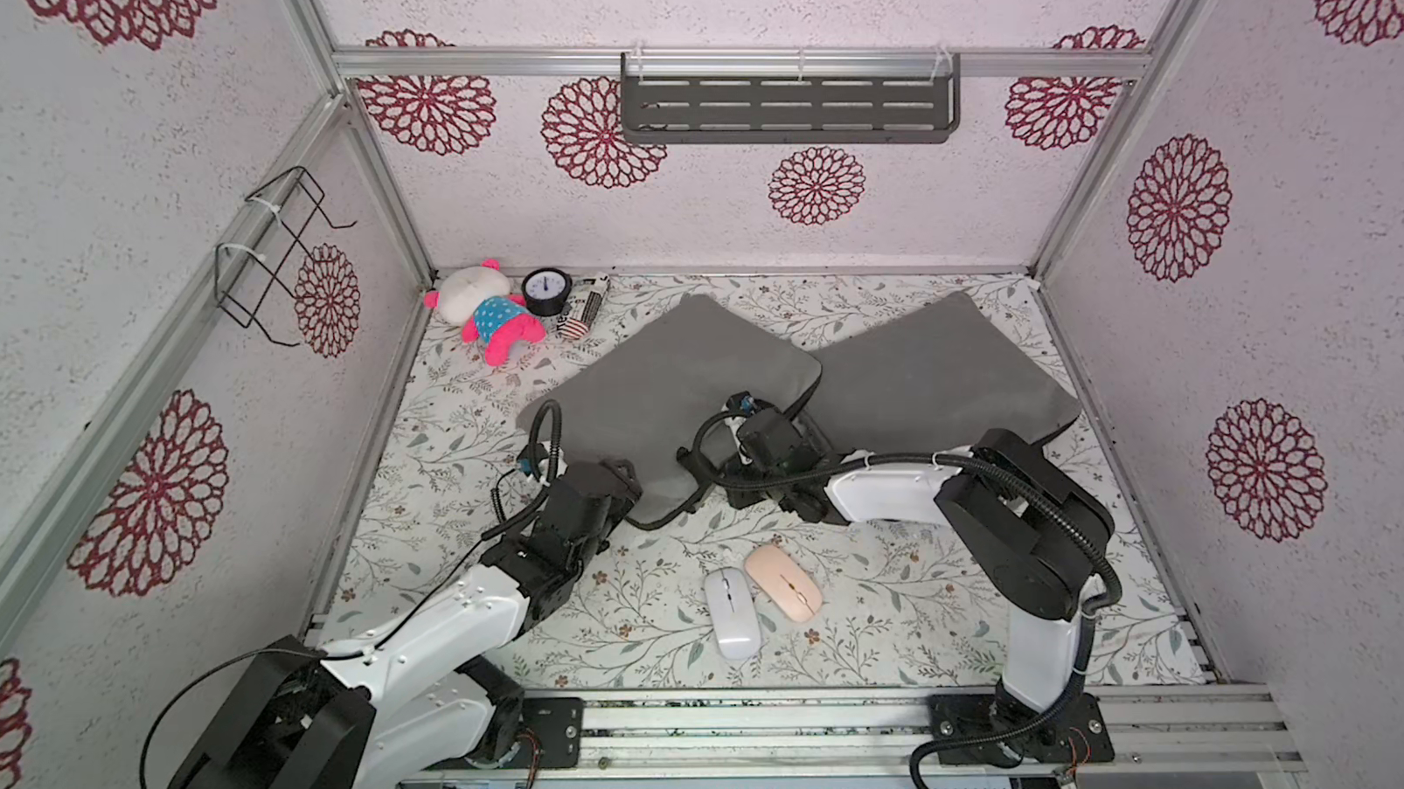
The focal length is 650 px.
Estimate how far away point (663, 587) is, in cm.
86.8
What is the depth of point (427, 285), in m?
1.261
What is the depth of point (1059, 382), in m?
1.072
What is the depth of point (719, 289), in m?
1.220
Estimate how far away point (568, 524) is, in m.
0.653
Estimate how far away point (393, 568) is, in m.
0.882
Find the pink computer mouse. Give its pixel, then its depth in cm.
(779, 577), 85.0 cm
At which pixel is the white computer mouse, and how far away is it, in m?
(733, 616), 0.825 m
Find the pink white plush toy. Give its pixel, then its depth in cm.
(483, 299), 109.9 cm
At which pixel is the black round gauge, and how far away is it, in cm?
(546, 293), 116.8 cm
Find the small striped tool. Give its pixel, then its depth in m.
(583, 312), 1.128 m
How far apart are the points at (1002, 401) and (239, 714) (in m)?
0.976
